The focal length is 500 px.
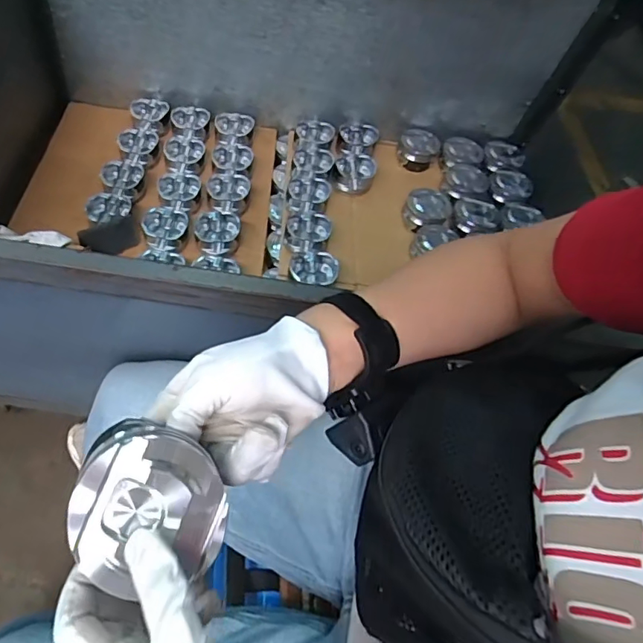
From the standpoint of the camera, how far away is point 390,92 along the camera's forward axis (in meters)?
1.021

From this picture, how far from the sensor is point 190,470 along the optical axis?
0.900ft

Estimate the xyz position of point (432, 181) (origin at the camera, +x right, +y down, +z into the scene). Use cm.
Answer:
(22.8, -31.2, 112.7)

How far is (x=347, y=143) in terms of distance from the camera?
105.8cm

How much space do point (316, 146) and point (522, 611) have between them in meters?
0.929

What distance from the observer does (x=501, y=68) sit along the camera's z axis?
99.2 cm

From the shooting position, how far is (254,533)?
481mm

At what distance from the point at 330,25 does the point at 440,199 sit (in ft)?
1.279

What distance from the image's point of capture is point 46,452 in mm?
939

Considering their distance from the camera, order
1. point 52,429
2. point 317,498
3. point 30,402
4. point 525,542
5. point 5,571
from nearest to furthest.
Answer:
point 525,542
point 317,498
point 30,402
point 5,571
point 52,429

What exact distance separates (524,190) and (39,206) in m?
0.972

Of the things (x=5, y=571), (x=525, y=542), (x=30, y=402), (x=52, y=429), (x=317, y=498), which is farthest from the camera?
(x=52, y=429)

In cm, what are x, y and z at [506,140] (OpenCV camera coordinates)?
(38.0, -39.6, 112.7)

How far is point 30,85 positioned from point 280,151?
0.540 metres

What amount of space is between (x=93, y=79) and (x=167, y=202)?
37.0 centimetres

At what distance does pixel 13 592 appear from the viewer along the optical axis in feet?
2.763

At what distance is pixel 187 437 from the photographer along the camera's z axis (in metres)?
0.291

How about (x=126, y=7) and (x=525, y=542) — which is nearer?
(x=525, y=542)

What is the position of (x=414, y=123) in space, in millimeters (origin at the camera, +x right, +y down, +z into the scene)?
(193, -438, 1106)

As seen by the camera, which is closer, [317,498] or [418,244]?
[317,498]

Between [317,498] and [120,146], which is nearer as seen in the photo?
[317,498]

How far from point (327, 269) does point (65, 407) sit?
0.495m

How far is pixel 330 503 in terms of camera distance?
46.2 cm
